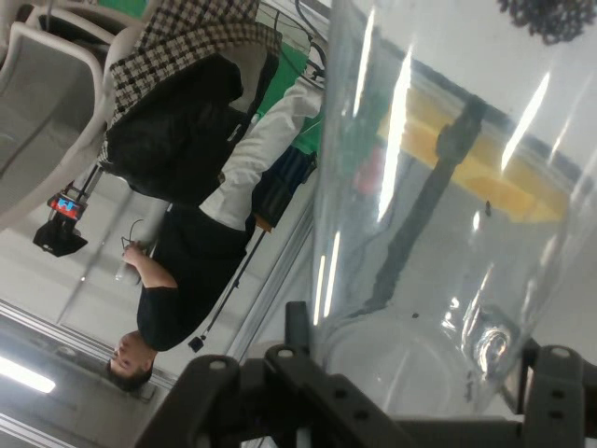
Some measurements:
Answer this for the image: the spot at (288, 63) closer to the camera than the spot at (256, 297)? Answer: yes
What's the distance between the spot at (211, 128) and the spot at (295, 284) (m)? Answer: 2.20 m
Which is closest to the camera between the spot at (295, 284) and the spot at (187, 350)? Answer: the spot at (295, 284)
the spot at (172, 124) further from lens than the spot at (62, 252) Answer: no
